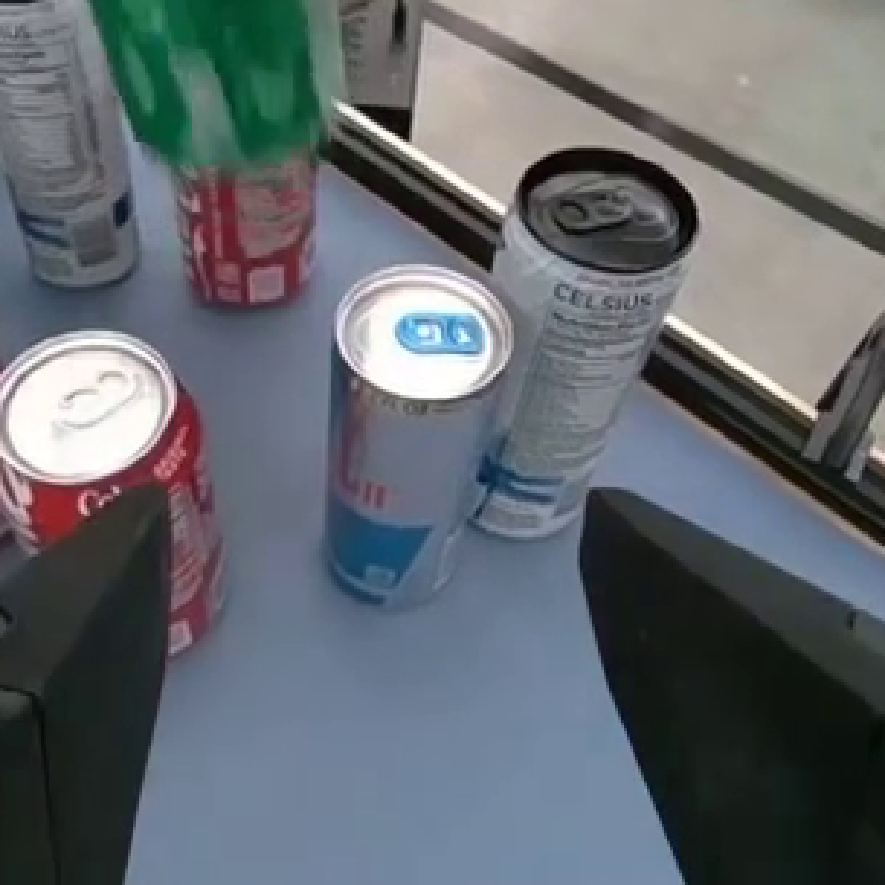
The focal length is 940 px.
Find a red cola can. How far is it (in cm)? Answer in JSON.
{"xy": [245, 207], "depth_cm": 40.2}
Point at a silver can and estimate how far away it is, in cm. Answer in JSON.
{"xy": [602, 227], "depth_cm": 27.3}
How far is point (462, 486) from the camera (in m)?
0.303
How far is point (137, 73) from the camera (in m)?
0.242
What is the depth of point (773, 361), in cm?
147.8
